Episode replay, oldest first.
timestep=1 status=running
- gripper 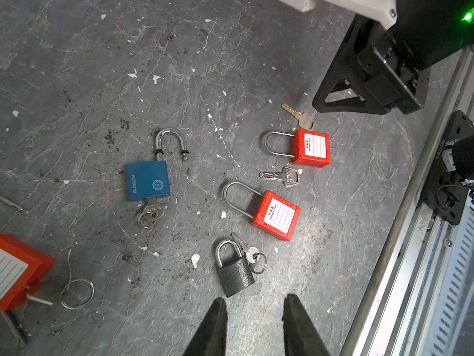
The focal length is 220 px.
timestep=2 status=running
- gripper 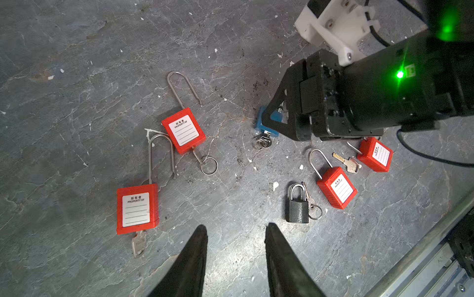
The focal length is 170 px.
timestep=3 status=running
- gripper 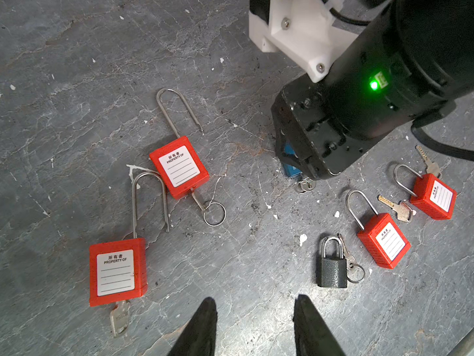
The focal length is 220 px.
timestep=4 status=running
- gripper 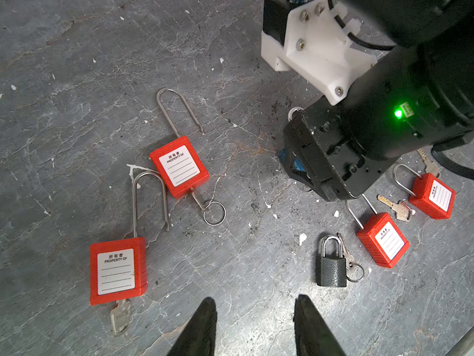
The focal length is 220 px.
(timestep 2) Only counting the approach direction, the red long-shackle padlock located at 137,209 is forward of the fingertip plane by 7 cm.
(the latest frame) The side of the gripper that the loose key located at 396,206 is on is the right.
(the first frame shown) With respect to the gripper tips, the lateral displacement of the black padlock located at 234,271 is 2 cm to the left.
